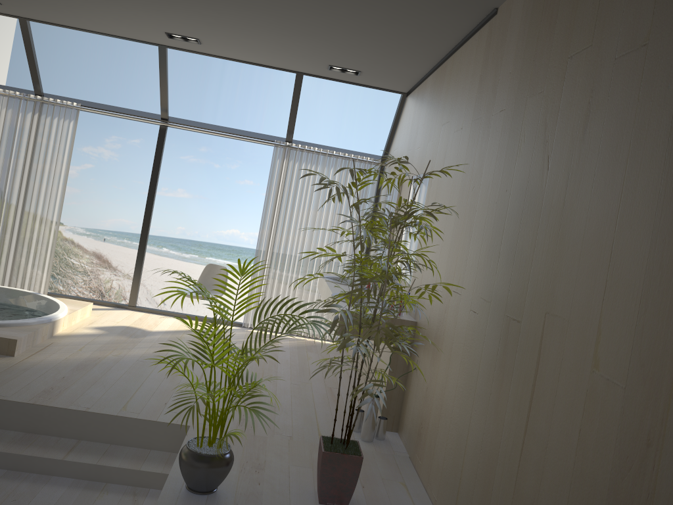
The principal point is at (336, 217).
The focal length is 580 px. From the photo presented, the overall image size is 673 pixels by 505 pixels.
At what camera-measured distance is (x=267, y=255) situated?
20.9ft

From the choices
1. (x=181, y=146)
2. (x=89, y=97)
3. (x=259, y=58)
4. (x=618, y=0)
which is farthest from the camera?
(x=181, y=146)

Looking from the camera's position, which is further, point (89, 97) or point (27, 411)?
point (89, 97)

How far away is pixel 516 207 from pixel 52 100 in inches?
211

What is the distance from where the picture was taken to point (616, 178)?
1.85 metres

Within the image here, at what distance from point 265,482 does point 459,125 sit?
241 cm

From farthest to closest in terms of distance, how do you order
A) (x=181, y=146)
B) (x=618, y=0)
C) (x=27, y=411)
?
(x=181, y=146)
(x=27, y=411)
(x=618, y=0)

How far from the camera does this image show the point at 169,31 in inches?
204

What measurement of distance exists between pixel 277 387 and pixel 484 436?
231cm

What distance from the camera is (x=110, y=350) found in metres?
4.74

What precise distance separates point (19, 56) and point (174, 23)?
11324 mm

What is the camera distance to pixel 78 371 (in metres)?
4.10

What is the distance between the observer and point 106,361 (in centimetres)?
443

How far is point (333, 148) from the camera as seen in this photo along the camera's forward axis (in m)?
6.55

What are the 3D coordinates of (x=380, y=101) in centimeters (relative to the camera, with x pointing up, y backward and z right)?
(330, -1657, 126)

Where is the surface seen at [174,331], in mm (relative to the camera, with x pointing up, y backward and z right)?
(-1123, -5728, -1595)

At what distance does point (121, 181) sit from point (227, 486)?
557 inches

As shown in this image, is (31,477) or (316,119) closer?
(31,477)

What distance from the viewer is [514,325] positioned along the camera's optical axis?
2.42m

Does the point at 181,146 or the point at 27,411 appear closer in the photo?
the point at 27,411

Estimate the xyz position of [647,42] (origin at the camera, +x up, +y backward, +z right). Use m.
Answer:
(0.55, -1.82, 0.97)

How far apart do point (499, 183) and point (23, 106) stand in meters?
5.34

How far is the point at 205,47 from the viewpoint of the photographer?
5520mm
